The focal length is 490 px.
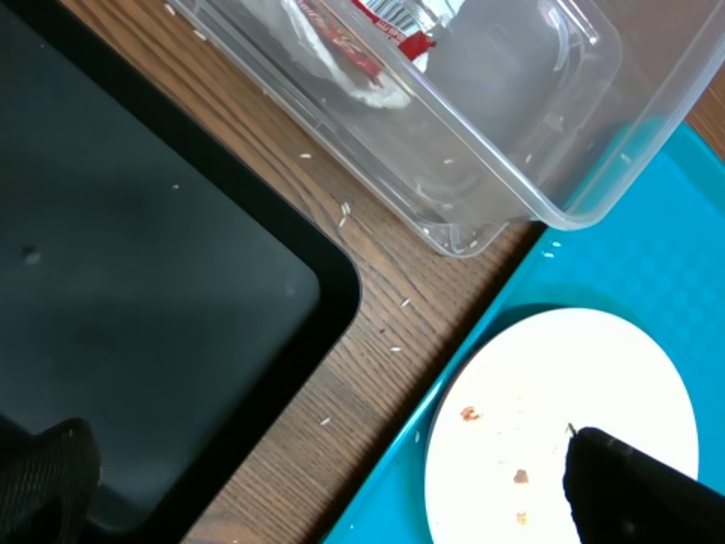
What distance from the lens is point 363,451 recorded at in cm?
27.5

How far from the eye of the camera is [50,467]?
0.077m

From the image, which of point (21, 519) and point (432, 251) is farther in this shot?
point (432, 251)

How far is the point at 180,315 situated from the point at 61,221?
0.236 feet

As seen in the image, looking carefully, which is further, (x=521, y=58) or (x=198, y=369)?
(x=521, y=58)

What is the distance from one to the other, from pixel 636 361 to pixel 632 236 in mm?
82

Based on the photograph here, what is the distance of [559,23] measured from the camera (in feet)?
1.037

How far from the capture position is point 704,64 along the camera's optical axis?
0.216 metres

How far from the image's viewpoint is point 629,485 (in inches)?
3.11

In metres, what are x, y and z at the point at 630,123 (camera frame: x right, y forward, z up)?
(0.172, 0.323, 0.096)

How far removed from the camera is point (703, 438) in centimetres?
35.1

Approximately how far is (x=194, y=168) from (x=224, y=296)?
0.067 meters

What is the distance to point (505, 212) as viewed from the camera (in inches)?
9.03

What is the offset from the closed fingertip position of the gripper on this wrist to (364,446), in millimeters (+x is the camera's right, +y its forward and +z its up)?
(8, 180, -64)

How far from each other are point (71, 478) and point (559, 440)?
29.3cm

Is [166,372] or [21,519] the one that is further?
[166,372]

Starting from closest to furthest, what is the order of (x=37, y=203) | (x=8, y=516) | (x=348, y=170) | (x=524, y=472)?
(x=8, y=516)
(x=37, y=203)
(x=348, y=170)
(x=524, y=472)

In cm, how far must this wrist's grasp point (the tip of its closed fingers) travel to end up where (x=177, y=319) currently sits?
17.2

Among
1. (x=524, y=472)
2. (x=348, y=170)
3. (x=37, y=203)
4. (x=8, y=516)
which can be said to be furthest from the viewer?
(x=524, y=472)

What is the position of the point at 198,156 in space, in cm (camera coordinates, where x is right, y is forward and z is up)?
(-8.4, 24.7, 5.9)

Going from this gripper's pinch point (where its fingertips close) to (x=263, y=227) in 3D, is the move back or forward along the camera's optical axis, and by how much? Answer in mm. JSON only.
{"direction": "forward", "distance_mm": 162}

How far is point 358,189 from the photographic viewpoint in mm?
276

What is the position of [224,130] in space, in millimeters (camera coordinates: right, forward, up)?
(-72, 253, 74)

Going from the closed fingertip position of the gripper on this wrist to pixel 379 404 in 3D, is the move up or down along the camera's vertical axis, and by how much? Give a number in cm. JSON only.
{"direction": "down", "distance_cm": 4.1}

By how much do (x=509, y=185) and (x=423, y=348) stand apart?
0.421 ft

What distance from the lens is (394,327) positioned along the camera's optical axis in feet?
0.924

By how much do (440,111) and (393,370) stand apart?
0.155 metres
